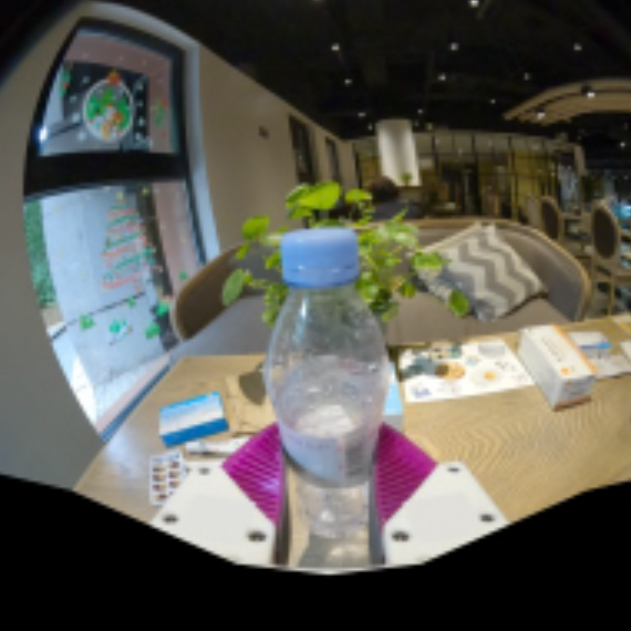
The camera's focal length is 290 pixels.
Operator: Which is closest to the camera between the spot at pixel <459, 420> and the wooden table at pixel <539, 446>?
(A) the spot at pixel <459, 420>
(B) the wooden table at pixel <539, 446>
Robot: (B)
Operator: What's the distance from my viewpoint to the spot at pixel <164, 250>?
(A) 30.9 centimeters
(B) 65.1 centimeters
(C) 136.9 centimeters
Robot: (C)
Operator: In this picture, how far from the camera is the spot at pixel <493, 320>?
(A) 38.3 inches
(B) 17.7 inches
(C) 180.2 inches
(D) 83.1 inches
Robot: (A)
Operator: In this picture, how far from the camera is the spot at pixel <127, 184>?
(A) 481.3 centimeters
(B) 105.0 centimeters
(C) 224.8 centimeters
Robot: (B)
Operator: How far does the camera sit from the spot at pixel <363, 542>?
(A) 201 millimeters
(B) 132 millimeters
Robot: (A)
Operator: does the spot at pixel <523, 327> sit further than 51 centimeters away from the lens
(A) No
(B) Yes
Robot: (B)
